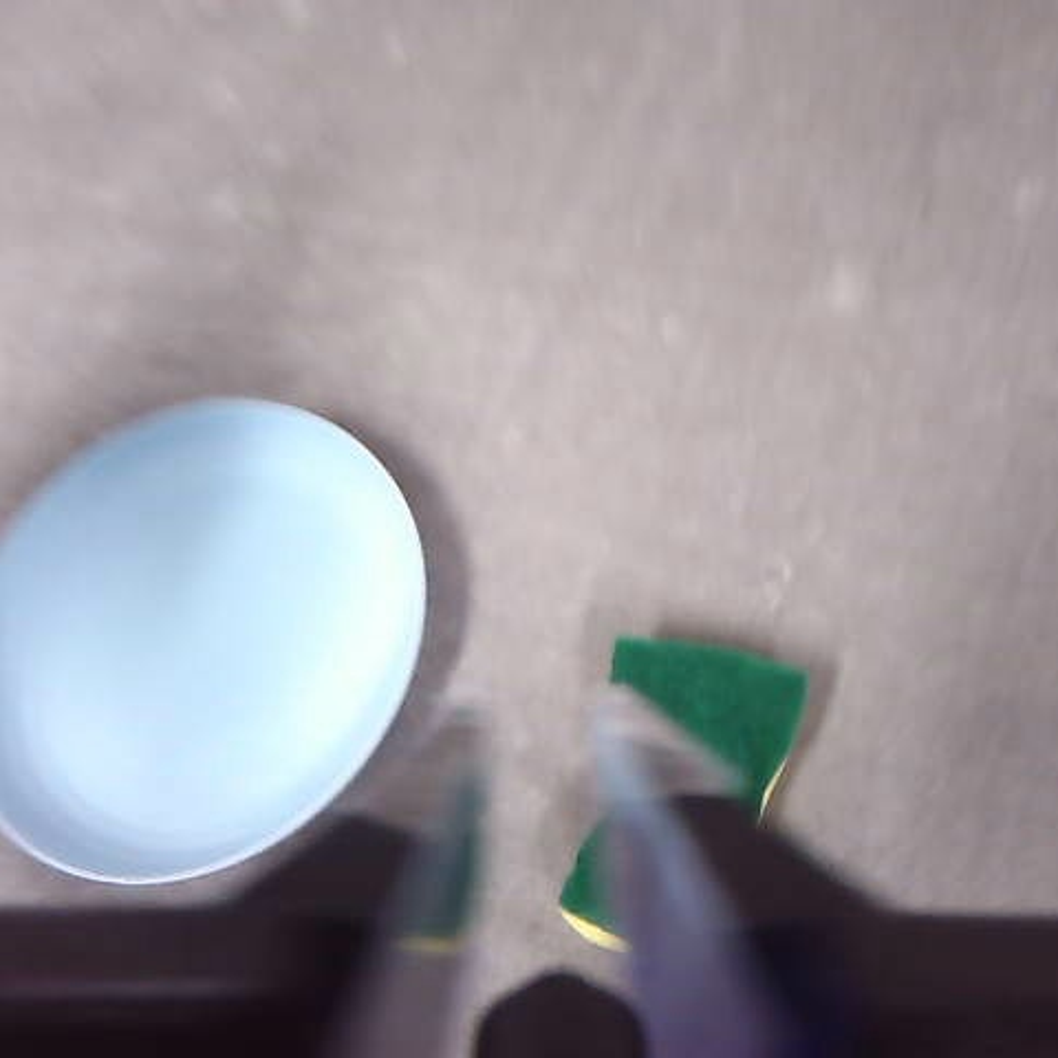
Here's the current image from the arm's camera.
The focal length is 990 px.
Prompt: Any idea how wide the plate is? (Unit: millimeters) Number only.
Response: 200

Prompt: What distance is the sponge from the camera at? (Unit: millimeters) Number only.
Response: 334

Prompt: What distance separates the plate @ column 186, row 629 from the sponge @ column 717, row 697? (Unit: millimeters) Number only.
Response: 227

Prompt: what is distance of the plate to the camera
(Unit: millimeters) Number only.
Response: 421

